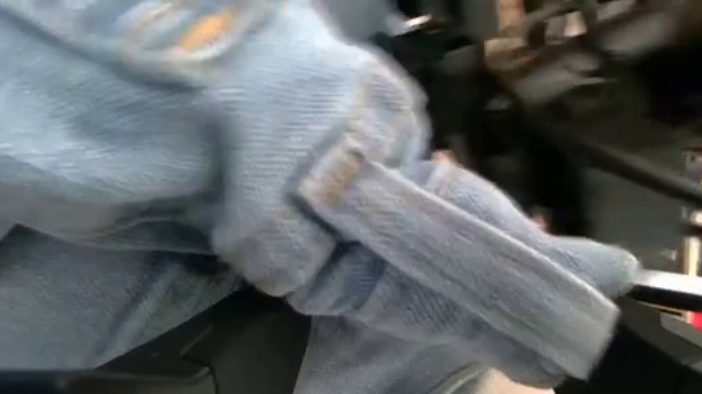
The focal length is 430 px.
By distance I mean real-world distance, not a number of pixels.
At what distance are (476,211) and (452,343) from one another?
24 millimetres

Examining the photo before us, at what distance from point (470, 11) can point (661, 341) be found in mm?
144

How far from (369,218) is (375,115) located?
18mm

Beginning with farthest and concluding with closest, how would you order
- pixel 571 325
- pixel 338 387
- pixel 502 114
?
pixel 502 114 → pixel 338 387 → pixel 571 325

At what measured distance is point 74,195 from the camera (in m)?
0.076

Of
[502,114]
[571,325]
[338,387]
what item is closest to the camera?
[571,325]

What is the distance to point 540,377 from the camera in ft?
0.241

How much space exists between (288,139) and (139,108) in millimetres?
27

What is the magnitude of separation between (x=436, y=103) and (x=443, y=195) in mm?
90

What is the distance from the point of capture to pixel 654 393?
5.9 centimetres

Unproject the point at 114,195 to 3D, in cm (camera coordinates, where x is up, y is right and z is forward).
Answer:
(0.0, -4.1, 7.6)

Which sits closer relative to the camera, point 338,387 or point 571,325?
point 571,325

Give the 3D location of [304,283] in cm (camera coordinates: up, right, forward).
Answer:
(-1.5, -0.8, 7.6)

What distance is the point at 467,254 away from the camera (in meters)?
0.071

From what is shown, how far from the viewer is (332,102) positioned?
0.076m

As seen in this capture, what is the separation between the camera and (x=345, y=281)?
0.251 feet

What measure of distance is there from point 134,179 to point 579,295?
0.077 m

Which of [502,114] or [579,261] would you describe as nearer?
[579,261]

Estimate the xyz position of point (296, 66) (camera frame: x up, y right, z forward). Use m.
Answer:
(0.024, -0.010, 0.079)

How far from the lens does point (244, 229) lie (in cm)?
7.4

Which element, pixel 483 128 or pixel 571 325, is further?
pixel 483 128

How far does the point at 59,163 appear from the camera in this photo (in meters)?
0.075

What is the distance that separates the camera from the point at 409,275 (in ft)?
0.241
